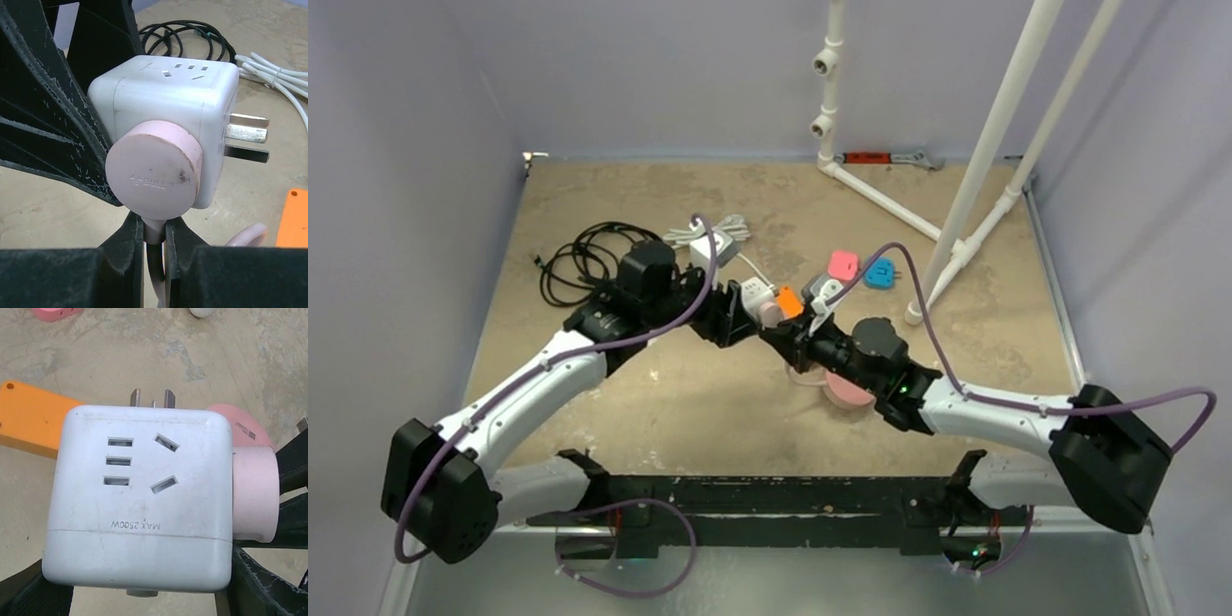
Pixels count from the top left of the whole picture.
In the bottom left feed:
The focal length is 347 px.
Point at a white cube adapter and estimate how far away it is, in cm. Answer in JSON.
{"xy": [139, 498], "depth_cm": 10.4}
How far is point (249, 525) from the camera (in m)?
0.12
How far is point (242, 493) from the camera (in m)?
0.12
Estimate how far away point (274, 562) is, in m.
0.38
